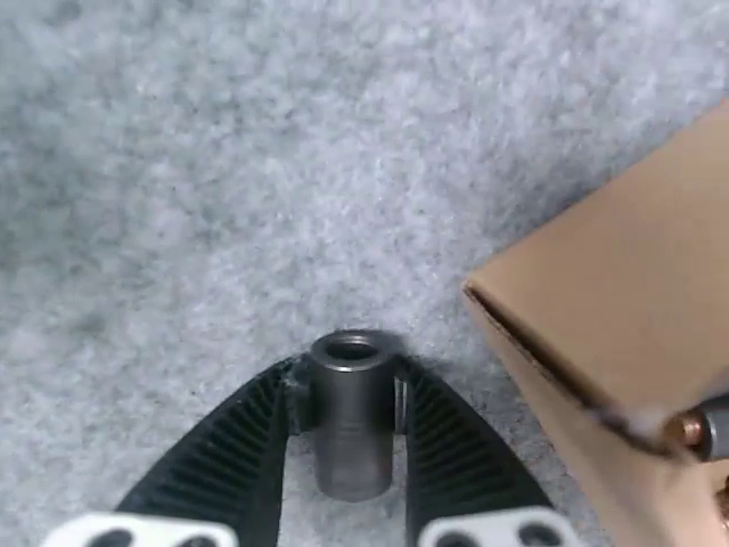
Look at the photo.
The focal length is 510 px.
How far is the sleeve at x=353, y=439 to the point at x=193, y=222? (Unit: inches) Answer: Around 2.2 in.
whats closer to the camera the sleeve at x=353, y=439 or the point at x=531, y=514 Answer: The point at x=531, y=514.
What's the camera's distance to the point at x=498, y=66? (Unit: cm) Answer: Estimated at 10.5 cm.
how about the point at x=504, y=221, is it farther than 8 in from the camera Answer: no
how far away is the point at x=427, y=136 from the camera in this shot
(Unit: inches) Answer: Its depth is about 4.2 in.
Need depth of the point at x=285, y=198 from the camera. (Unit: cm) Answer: Close to 10.6 cm.
